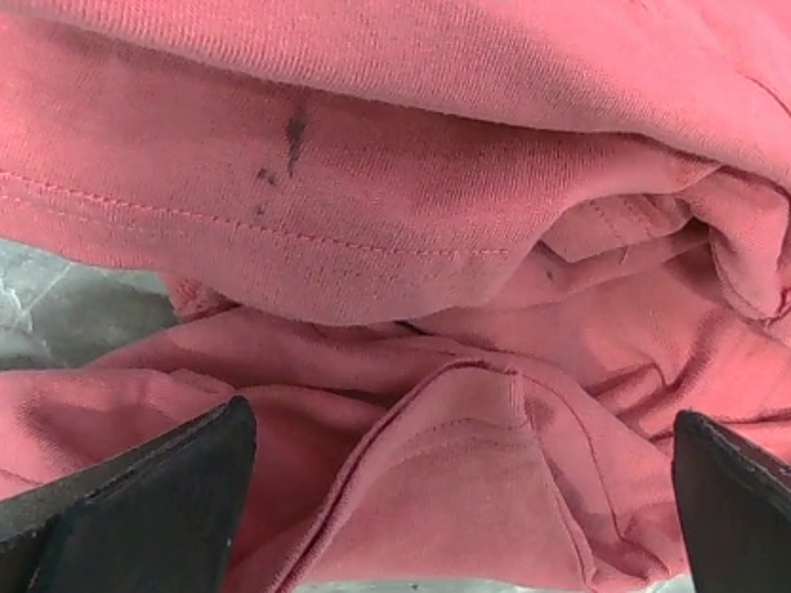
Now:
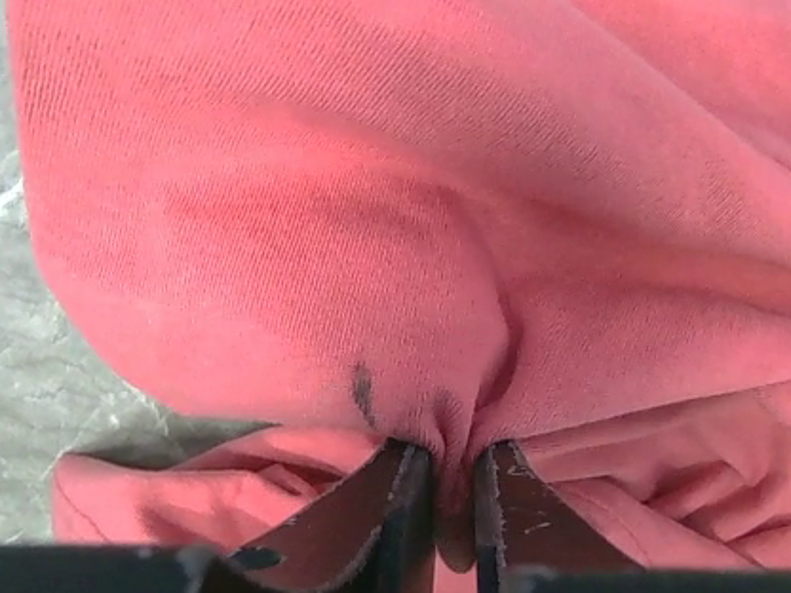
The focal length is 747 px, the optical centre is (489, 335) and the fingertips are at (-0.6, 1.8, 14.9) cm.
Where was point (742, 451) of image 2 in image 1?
[664, 350]
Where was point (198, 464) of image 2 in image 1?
[90, 366]
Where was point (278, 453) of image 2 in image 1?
[185, 354]
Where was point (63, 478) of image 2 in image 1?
out of view
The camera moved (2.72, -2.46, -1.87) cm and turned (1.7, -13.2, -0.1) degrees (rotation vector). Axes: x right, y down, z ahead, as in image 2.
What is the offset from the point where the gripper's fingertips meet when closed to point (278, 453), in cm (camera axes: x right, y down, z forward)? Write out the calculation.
In image 1: (185, 354)
Lens distortion: small
Without the rotation = (185, 354) rotated by (-1.7, 13.2, 0.1) degrees = (371, 374)
Parallax in x = 371 - 278 = 93 px
Pixels from centre = 371 - 489 = -118 px
Depth = (focal length × move right - pixels from centre × move ahead) / parallax = (747 × 2.72 - (-118) × (-1.87)) / 93 = (2031.84 - 220.66) / 93 = 1811.18 / 93 = 19.5 cm
Right of the camera = (x - centre x) × depth / focal length = (278 - 489) × 19.5 / 747 = -5.5 cm
Down from the camera = (y - centre y) × depth / focal length = (453 - 335) × 19.5 / 747 = 3.1 cm
Offset = (right, down, depth) - fingertips = (-5.5, 3.1, 19.5) - (-0.6, 1.8, 14.9) = (-4.9, 1.3, 4.6) cm
Between the fingers? no
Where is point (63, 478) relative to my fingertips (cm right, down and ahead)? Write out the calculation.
In image 1: out of view, so can't triangulate
Estimated depth ≈ 20.2 cm
Right of the camera ≈ -11.7 cm
Down from the camera ≈ 3.9 cm
Offset = (right, down, depth) - fingertips = (-11.7, 3.9, 20.2) - (-0.6, 1.8, 14.9) = (-11.1, 2.1, 5.3) cm
Between the fingers? no
